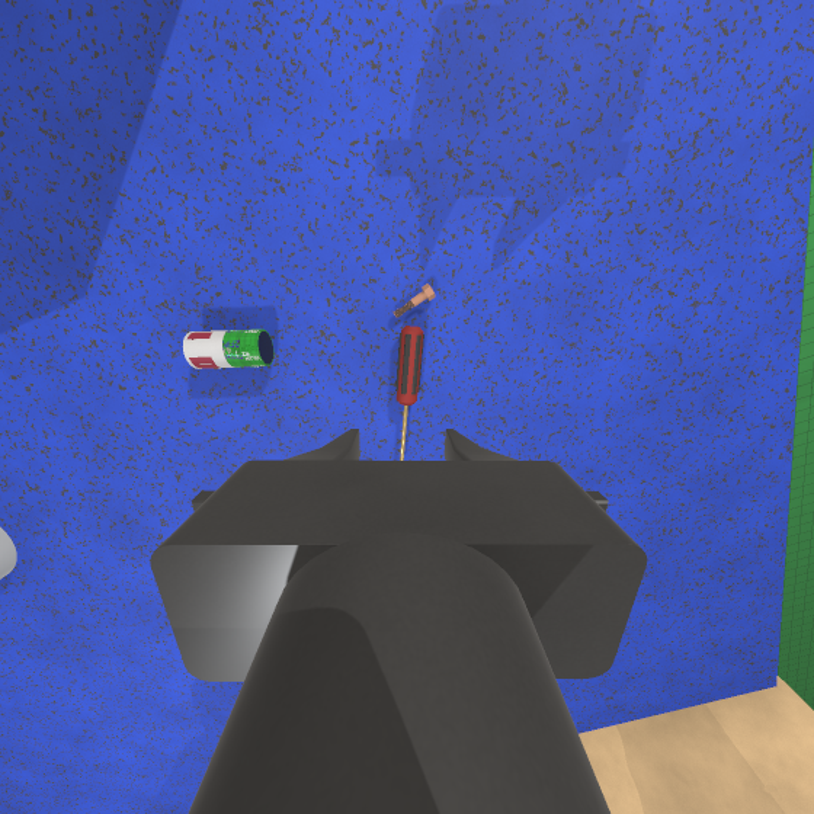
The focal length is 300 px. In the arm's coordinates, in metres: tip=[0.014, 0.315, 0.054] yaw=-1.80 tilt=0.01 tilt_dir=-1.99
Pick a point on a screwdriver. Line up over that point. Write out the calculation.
Screwdriver: at (409, 372)
Going straight down, the gripper lands at: (401, 391)
Error right in the picture ~ 0.006 m
Error up in the picture ~ 0.015 m
Picture right, in the arm's axes = (cos(yaw), sin(yaw)) = (cos(-1.80), sin(-1.80)) = (-0.227, -0.974)
Picture up, in the arm's axes = (-sin(yaw), cos(yaw)) = (0.974, -0.227)
Move = error right * picture right + error up * picture up = 0.006 * (-0.227, -0.974) + 0.015 * (0.974, -0.227) = (0.013, -0.009) m
Target = tip + move = (0.014, 0.315) + (0.013, -0.009) = (0.027, 0.306) m
Length of the move = sqrt(0.013**2 + (-0.009)**2) = 0.016 m
Lined up before moving (within 0.02 m)? 0.016 < 0.02, so yes
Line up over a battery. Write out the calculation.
Battery: at (228, 349)
Going straight down, the gripper lands at: (401, 391)
Error right in the picture ~ -0.115 m
Error up in the picture ~ 0.032 m
Picture right, in the arm's axes = (cos(yaw), sin(yaw)) = (cos(-1.80), sin(-1.80)) = (-0.227, -0.974)
Picture up, in the arm's axes = (-sin(yaw), cos(yaw)) = (0.974, -0.227)
Move = error right * picture right + error up * picture up = -0.115 * (-0.227, -0.974) + 0.032 * (0.974, -0.227) = (0.057, 0.105) m
Target = tip + move = (0.014, 0.315) + (0.057, 0.105) = (0.071, 0.420) m
Length of the move = sqrt(0.057**2 + 0.105**2) = 0.119 m
Lined up before moving (within 0.02 m)? 0.119 >= 0.02, so no
